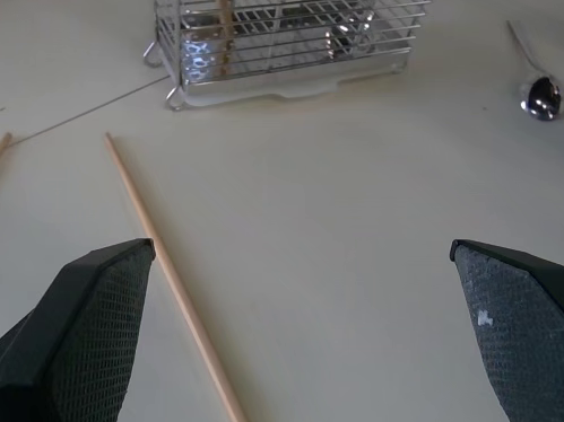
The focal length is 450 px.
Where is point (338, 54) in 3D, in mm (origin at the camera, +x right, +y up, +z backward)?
(48, 134, -387)

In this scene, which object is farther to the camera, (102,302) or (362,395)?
(362,395)

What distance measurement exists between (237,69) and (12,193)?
0.188 m

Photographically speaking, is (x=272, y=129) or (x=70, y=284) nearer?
(x=70, y=284)

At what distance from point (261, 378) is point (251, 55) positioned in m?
0.262

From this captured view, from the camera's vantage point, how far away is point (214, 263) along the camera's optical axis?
248mm

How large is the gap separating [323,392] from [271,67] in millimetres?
252

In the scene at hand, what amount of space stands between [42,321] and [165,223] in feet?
0.652

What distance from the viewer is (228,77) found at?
1.106 feet

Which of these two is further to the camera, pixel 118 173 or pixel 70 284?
pixel 118 173

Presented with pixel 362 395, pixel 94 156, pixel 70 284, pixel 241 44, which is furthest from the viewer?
pixel 241 44

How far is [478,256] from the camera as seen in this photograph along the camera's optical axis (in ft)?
0.305

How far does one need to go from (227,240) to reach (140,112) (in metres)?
0.125

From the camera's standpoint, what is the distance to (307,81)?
1.198 ft

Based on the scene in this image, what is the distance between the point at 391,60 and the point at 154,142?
0.219 meters

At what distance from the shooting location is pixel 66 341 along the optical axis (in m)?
0.060

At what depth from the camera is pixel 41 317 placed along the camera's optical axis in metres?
0.064

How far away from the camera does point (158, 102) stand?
32.5cm

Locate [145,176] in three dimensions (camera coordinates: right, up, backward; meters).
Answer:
(-0.086, 0.022, -0.278)

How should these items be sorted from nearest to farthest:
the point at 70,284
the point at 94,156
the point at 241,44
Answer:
the point at 70,284 < the point at 94,156 < the point at 241,44

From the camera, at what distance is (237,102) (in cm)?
34.0

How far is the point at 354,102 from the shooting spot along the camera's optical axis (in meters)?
0.360

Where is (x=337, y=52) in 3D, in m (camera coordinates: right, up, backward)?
(0.047, 0.136, -0.388)
